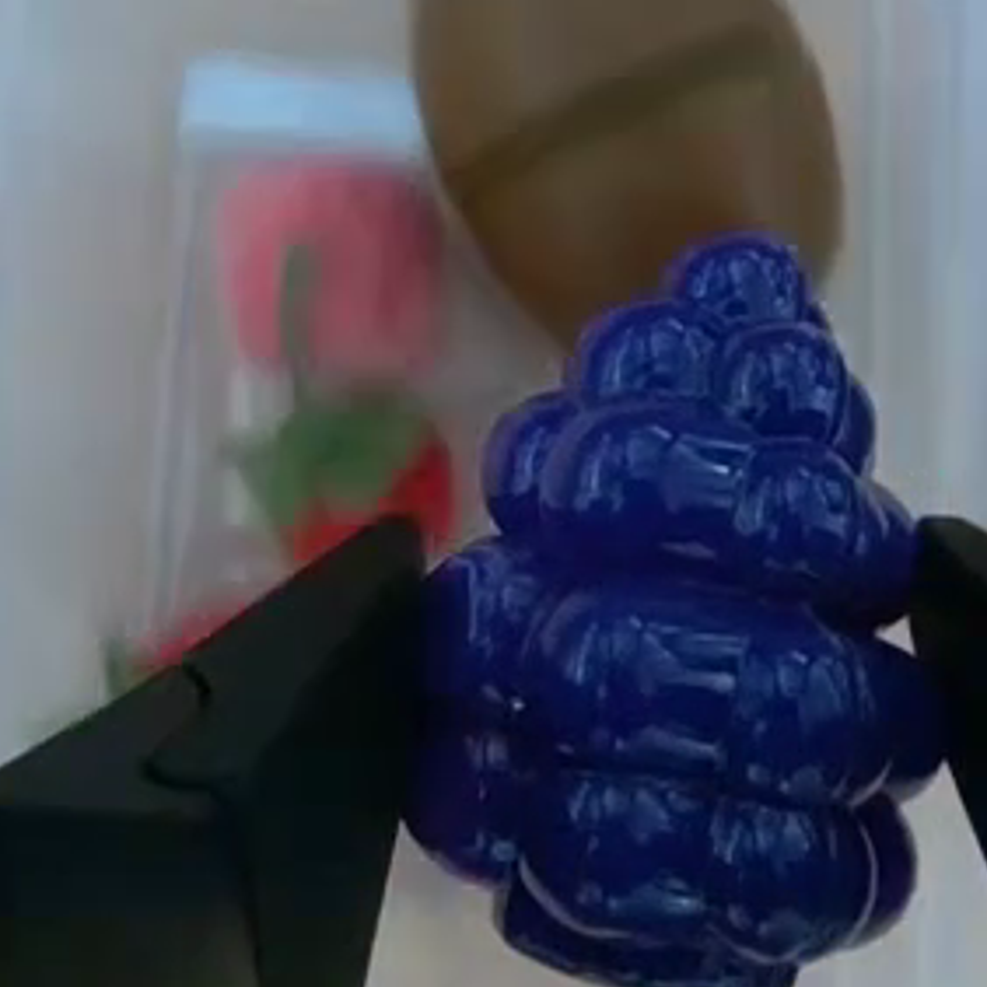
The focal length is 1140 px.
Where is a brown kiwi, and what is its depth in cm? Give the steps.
Pixel: (624, 106)
Edges: (432, 136), (801, 39)
Size in pixels = √((801 - 432)² + (136 - 39)²) = 382 px
Real size ≈ 4.8 cm
Depth = focal length × real size / size in pixels = 1140 × 4.8 / 382 = 14.3 cm
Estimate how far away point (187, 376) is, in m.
0.167
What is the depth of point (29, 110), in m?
0.166
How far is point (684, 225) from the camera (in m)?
0.135
